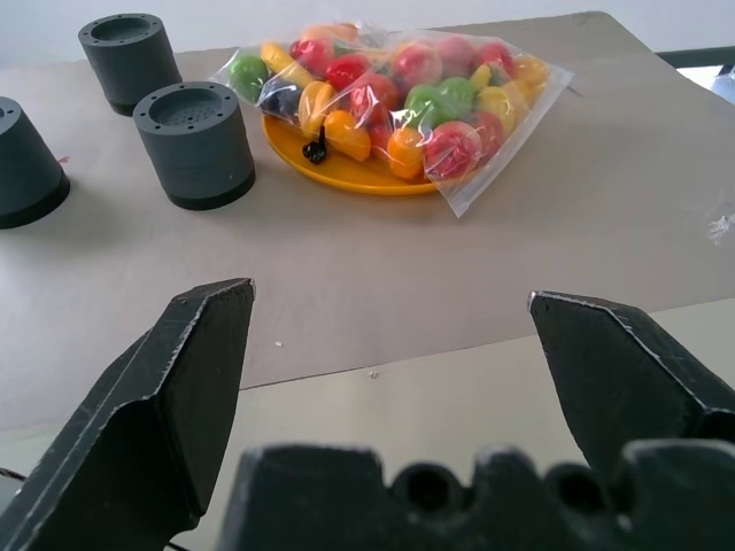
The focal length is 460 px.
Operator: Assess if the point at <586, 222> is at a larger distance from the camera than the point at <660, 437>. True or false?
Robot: true
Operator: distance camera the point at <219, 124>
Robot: That's 282mm.
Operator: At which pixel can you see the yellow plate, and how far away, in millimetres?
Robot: <345, 172>, 330mm
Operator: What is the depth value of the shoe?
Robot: There isn't a shoe in this view.
